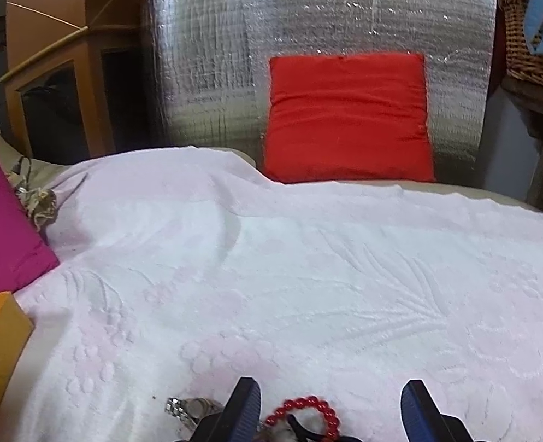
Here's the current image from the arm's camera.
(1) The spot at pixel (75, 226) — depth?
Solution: Roughly 59.7 cm.
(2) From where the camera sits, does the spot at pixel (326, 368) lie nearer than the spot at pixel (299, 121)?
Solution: yes
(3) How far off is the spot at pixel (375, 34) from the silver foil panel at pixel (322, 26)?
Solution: My estimate is 14.2 cm.
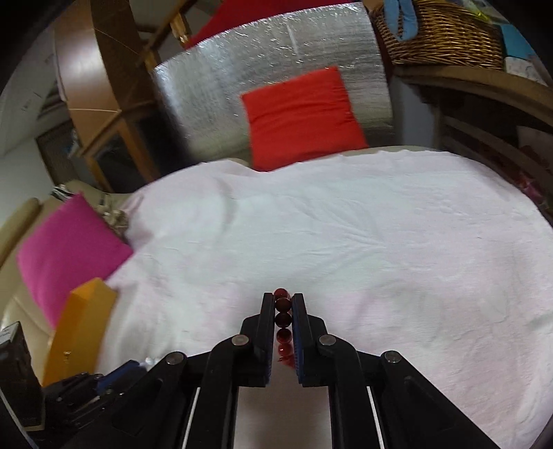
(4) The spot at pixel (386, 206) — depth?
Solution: Roughly 30.1 cm.
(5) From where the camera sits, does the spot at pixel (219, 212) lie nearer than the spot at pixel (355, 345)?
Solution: no
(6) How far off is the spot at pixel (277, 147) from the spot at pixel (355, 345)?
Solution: My estimate is 64.2 cm.
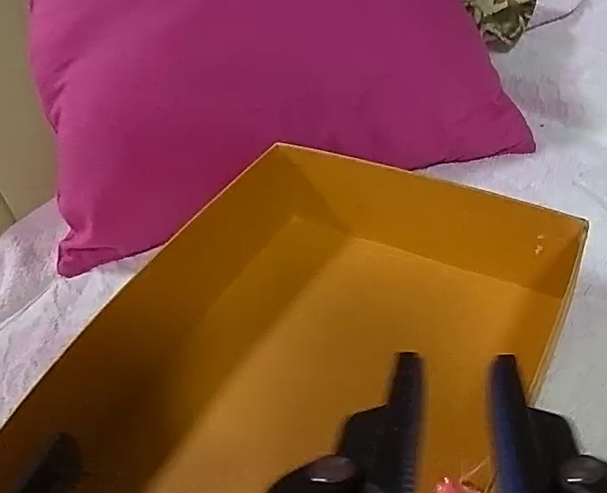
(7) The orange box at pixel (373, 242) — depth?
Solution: Roughly 33.6 cm.
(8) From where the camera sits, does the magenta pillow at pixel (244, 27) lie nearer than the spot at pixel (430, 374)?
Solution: no
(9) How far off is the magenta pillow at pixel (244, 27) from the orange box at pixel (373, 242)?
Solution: My estimate is 16.7 cm.
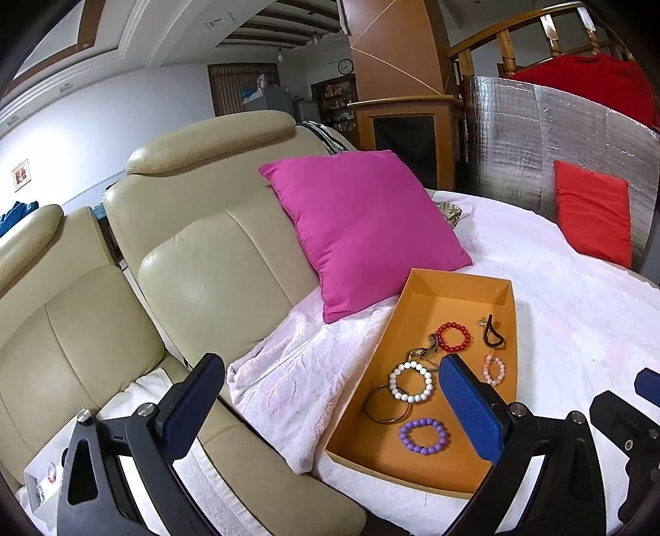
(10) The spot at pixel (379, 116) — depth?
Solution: Roughly 85.9 cm.
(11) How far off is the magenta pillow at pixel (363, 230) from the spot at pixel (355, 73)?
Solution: My estimate is 86.6 cm.
